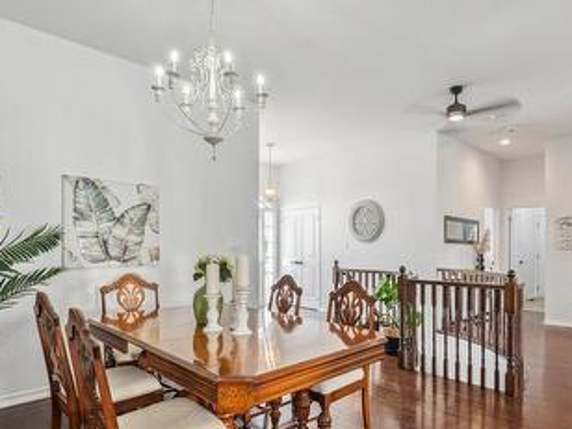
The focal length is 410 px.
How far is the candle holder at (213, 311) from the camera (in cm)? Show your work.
Opposite edges: (217, 294), (215, 333)
Real size ≈ 22.5 cm
Apparent size = √((217 − 215)² + (333 − 294)²) = 39 px
Distance = focal length × real size ÷ apparent size = 410 × 22.5 ÷ 39 = 236.5 cm
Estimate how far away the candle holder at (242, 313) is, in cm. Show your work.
Opposite edges: (245, 286), (240, 335)
Real size ≈ 27.2 cm
Apparent size = √((245 − 240)² + (335 − 286)²) = 49 px
Distance = focal length × real size ÷ apparent size = 410 × 27.2 ÷ 49 = 227.6 cm
